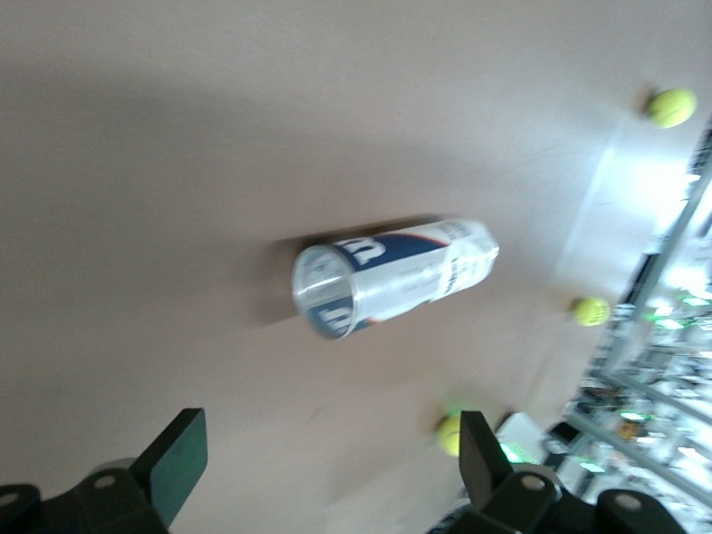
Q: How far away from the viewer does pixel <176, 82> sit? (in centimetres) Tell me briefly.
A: It's 23.9 cm away.
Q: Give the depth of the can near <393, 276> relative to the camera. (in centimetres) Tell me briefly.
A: Depth: 34.3 cm.
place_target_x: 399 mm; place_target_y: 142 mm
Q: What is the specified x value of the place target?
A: The specified x value of the place target is 399 mm.
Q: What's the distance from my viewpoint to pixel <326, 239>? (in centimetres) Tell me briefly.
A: 37.1 cm from the camera.
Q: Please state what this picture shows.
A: The picture shows a white and blue cylindrical container lying on a pale surface between the dark jaws of a gripper and several yellow-green balls.
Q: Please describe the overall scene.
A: A cylindrical container with white and blue markings lies on its side on a smooth, pale surface, with three yellow-green balls spaced out beyond it. Two dark gripper jaws extend into view from the bottom edge. The right side is blurred and bright, with metal bars and small green lights among cluttered equipment.
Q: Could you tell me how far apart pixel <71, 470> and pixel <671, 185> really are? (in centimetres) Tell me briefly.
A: Approximately 153.7 cm.
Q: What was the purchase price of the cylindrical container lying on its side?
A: The photo does not show what the container cost, so its price cannot be determined.
